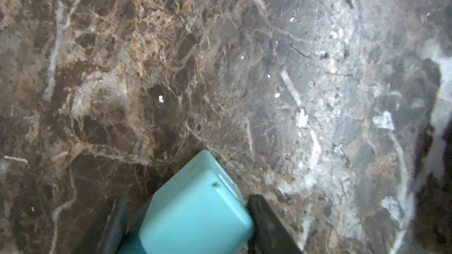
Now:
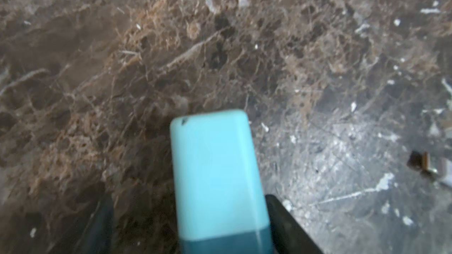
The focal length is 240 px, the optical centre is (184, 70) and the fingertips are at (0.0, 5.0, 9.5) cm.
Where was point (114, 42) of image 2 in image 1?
out of view
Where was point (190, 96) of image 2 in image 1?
out of view
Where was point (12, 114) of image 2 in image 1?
[88, 32]
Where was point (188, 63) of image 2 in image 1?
out of view
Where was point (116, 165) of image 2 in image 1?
[192, 16]
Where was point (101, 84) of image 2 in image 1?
out of view
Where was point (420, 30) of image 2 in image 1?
out of view
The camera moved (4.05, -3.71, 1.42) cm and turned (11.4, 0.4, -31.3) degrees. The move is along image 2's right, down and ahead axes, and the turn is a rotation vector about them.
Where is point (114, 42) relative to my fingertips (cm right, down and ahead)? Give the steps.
In image 1: out of view, so can't triangulate
Estimated depth ≈ 12.0 cm
Right of the camera = (x − centre x) × depth / focal length = (114 − 184) × 12.0 / 240 = -3.5 cm
Down from the camera = (y − centre y) × depth / focal length = (42 − 70) × 12.0 / 240 = -1.4 cm
Offset = (right, down, depth) − fingertips = (-3.5, -1.4, 12.0) − (0.0, 5.0, 9.5) = (-3.5, -6.4, 2.5) cm
Between the fingers? no
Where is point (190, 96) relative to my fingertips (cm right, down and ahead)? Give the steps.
In image 1: out of view, so can't triangulate
Estimated depth ≈ 11.6 cm
Right of the camera = (x − centre x) × depth / focal length = (190 − 184) × 11.6 / 240 = 0.3 cm
Down from the camera = (y − centre y) × depth / focal length = (96 − 70) × 11.6 / 240 = 1.3 cm
Offset = (right, down, depth) − fingertips = (0.3, 1.3, 11.6) − (0.0, 5.0, 9.5) = (0.3, -3.7, 2.1) cm
Between the fingers? no
